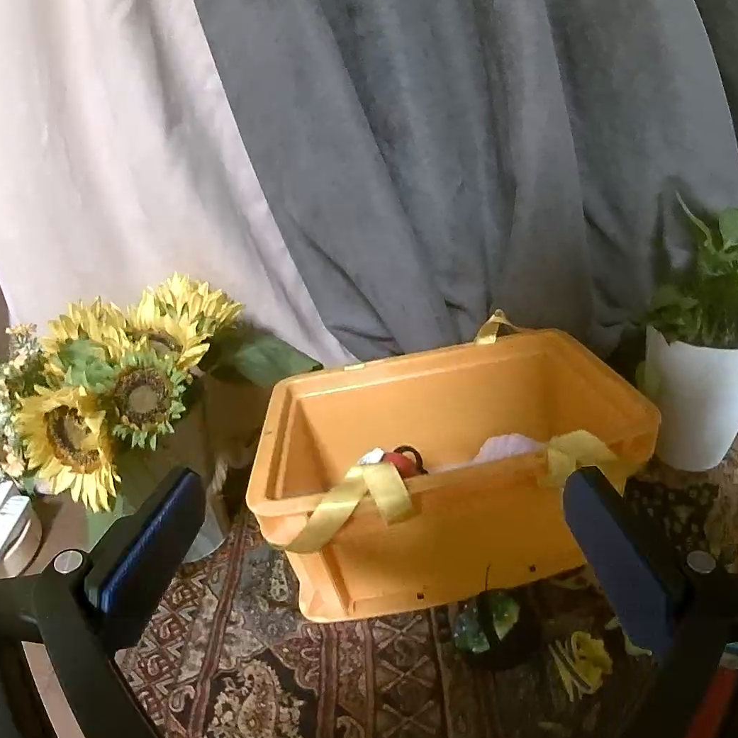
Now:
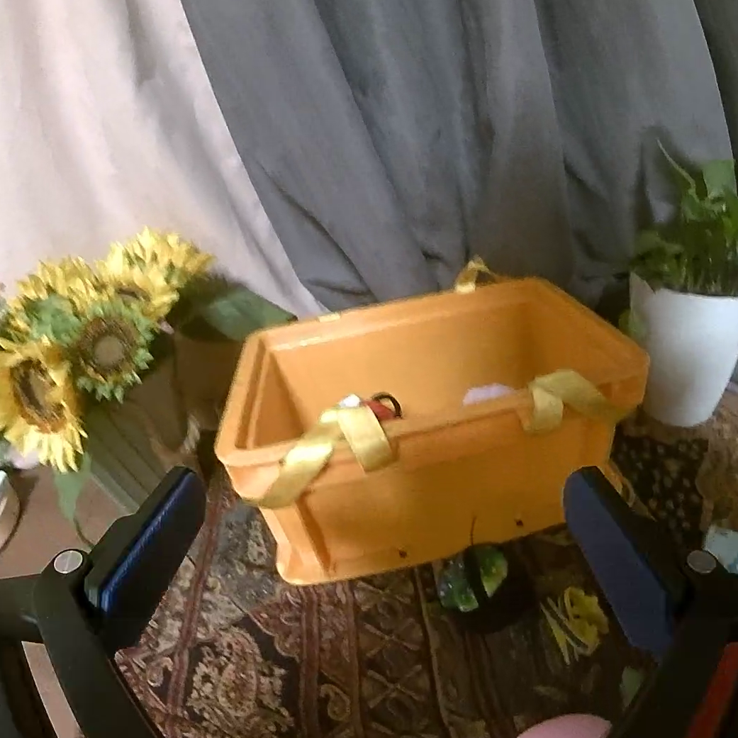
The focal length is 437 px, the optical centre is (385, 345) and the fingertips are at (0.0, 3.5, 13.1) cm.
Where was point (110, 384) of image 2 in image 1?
[145, 433]
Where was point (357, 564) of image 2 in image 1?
[376, 605]
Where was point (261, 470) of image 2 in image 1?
[289, 519]
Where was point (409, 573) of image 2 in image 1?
[425, 615]
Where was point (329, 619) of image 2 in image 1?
[347, 656]
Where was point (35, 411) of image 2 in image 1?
[69, 453]
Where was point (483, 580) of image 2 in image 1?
[495, 625]
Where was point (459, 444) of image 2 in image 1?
[476, 498]
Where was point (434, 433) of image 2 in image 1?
[453, 488]
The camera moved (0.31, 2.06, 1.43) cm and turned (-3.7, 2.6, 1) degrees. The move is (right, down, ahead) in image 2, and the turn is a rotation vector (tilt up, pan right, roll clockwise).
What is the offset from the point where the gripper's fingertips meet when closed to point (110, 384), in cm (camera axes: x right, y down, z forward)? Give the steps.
Same point in image 1: (145, 433)
Lens distortion: too large to triangulate
Estimated depth ~ 23.8 cm
Right of the camera ~ -17.5 cm
Down from the camera ~ 2.5 cm
From the fingertips = (right, down, depth) - fingertips = (-17.5, 2.5, 23.8) - (0.0, 3.5, 13.1) = (-17.5, -1.0, 10.7) cm
Is that point where the fingertips would close? no
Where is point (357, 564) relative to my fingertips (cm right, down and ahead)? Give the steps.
Same point in image 1: (376, 605)
Lens distortion: too large to triangulate
Estimated depth ~ 30.6 cm
Right of the camera ~ -2.2 cm
Down from the camera ~ 16.9 cm
From the fingertips = (right, down, depth) - fingertips = (-2.2, 16.9, 30.6) - (0.0, 3.5, 13.1) = (-2.2, 13.4, 17.5) cm
Is that point where the fingertips would close? no
